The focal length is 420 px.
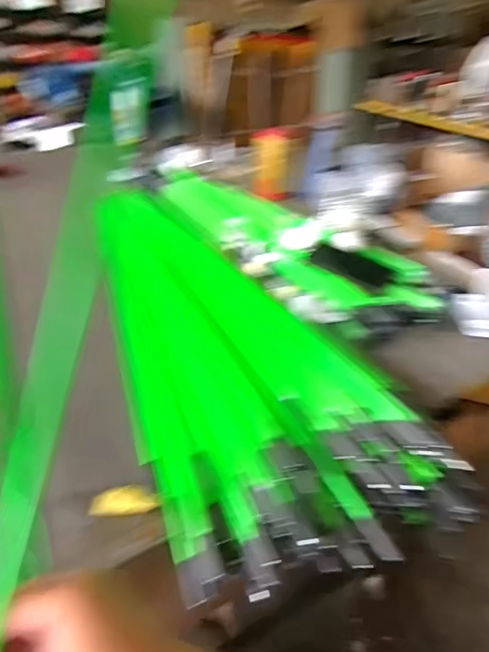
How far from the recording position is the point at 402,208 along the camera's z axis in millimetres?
2531

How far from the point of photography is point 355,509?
15.09 inches

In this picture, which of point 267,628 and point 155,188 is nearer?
point 267,628

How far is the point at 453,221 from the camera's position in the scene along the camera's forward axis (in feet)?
7.43

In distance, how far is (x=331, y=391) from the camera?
50.7 cm

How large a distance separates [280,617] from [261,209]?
36.24 inches

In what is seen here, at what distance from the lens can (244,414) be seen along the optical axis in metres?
0.48

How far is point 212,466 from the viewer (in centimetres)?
44.0

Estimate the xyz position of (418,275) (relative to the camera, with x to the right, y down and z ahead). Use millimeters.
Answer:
(312, -91, 757)

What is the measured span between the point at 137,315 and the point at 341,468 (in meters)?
0.40

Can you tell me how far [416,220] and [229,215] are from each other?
1892mm

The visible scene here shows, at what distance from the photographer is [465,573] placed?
1.10 m

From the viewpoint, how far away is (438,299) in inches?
28.00

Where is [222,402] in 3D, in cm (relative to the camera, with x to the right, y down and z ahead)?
(-2.6, 9.0, 50.1)

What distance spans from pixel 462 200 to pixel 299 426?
215.8cm

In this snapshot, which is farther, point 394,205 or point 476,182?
point 394,205

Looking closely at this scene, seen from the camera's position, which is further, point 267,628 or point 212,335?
point 267,628

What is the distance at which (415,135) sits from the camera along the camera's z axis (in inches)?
97.23

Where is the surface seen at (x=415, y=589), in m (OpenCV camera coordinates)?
(0.438, 0.678, 1.085)

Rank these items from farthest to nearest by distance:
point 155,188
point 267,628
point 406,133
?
point 406,133
point 155,188
point 267,628

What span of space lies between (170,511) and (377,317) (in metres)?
0.42

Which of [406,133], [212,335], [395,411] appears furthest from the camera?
[406,133]

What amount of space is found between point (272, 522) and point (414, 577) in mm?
962
